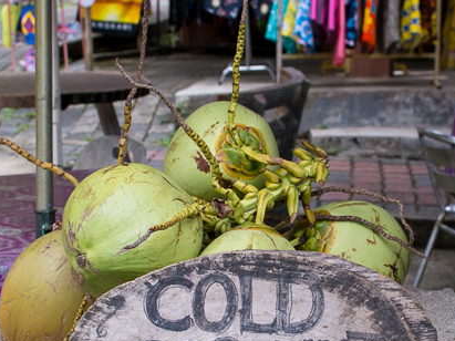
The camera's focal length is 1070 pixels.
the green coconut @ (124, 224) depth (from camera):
1.383 meters
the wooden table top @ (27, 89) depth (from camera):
3.383 meters
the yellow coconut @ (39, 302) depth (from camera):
1.537 meters
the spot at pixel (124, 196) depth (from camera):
1.396 meters
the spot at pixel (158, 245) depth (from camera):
1.393 meters
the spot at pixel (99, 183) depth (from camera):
1.420 meters
